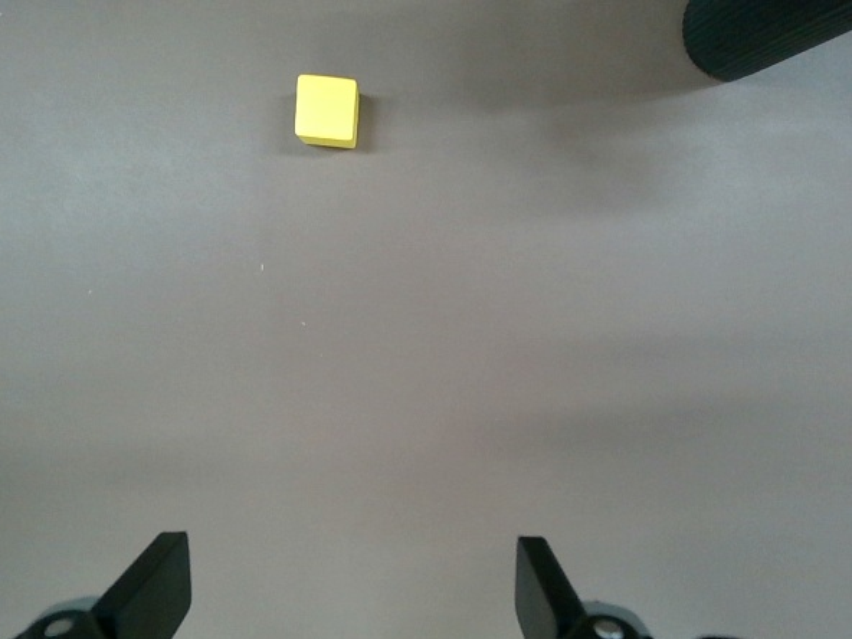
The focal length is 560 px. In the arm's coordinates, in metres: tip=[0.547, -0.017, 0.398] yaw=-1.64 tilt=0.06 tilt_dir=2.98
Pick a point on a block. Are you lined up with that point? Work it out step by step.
Block: at (327, 110)
Spot straight below the gripper: (382, 337)
Error right in the picture ≈ -0.043 m
Error up in the picture ≈ 0.205 m
Picture right, in the arm's axes = (cos(yaw), sin(yaw)) = (cos(-1.64), sin(-1.64)) = (-0.069, -0.998)
Picture up, in the arm's axes = (-sin(yaw), cos(yaw)) = (0.998, -0.069)
Move = error right · picture right + error up · picture up = -0.043 · (-0.069, -0.998) + 0.205 · (0.998, -0.069) = (0.208, 0.029) m
Goal = tip + move = (0.547, -0.017) + (0.208, 0.029) = (0.755, 0.012) m
Distance to move = √(0.208² + 0.029²) = 0.210 m
Lined up (within 0.02 m)? 0.210 ≥ 0.02, so no
